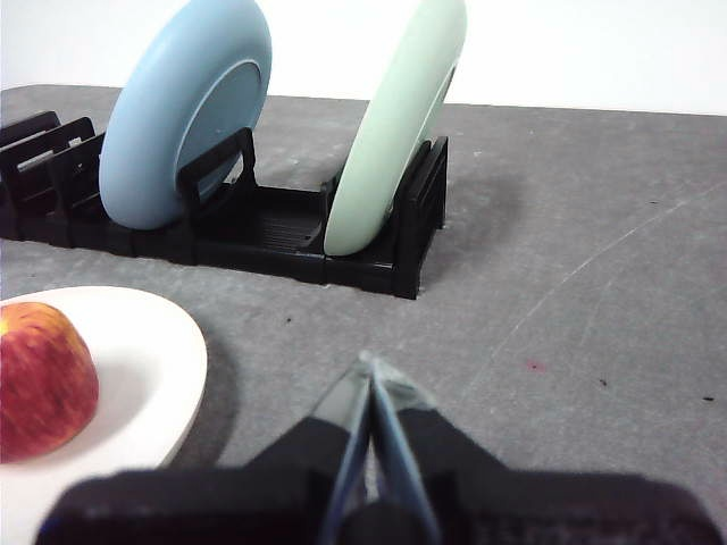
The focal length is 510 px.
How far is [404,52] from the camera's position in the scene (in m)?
0.269

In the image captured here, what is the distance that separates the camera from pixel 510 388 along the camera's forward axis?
287mm

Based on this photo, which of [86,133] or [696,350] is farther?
[86,133]

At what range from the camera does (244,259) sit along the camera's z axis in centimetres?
39.1

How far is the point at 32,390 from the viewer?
228 millimetres

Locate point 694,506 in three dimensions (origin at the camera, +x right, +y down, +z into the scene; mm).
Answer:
(34, 25, 54)

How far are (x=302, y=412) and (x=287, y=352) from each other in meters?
0.050

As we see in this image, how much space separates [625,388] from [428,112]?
0.626ft

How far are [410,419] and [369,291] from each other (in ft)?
0.897

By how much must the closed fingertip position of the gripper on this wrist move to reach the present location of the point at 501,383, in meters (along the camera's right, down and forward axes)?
(0.073, 0.038, 0.157)

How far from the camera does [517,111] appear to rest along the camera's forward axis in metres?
0.705

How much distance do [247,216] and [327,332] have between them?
0.178 metres

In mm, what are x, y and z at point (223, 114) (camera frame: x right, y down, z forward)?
(-113, -118, 387)

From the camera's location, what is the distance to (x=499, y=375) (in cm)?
29.6

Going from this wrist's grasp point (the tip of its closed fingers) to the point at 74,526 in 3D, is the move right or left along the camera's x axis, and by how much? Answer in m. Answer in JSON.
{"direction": "left", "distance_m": 0.030}

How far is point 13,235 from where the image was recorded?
443 mm

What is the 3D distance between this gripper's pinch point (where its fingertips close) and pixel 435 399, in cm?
16.0

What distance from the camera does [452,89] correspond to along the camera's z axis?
2.456 feet

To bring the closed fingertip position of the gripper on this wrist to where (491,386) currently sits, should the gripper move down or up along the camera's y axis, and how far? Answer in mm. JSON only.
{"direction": "down", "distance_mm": 39}

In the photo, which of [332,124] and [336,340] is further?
[332,124]

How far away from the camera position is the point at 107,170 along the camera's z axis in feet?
1.055

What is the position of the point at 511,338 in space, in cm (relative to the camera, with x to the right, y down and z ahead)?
(8.7, 4.3, 32.1)

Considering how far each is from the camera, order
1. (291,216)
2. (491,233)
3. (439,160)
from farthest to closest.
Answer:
(291,216)
(491,233)
(439,160)

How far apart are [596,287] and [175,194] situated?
1.019 ft

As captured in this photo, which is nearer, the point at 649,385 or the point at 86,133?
the point at 649,385

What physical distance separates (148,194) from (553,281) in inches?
11.50

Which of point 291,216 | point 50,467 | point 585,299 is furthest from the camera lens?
point 291,216
